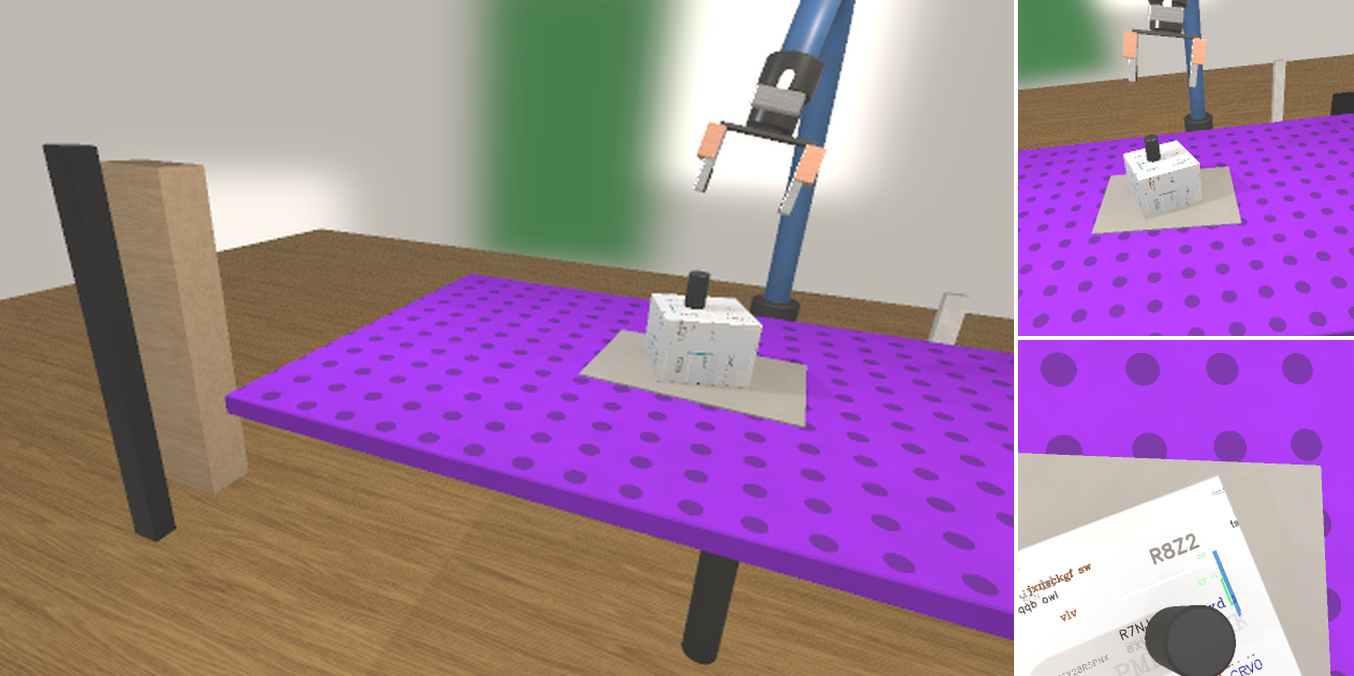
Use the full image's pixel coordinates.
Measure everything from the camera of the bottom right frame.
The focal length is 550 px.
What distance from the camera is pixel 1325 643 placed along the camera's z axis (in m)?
0.38

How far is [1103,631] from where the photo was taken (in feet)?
0.84

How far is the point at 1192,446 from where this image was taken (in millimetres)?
384

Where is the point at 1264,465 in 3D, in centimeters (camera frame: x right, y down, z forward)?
(5.4, -2.9, 39.1)

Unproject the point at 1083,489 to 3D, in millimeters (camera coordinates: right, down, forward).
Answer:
(-66, -12, 359)

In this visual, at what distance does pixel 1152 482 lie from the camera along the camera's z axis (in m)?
0.37

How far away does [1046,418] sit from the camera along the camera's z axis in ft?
1.20

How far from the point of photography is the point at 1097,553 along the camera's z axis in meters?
0.26

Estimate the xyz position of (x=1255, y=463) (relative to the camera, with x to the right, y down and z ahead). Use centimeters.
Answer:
(4.8, -3.0, 39.0)

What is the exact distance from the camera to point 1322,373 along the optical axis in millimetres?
418

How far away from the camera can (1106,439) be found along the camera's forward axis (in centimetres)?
37.2

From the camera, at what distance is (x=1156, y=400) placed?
0.39 meters
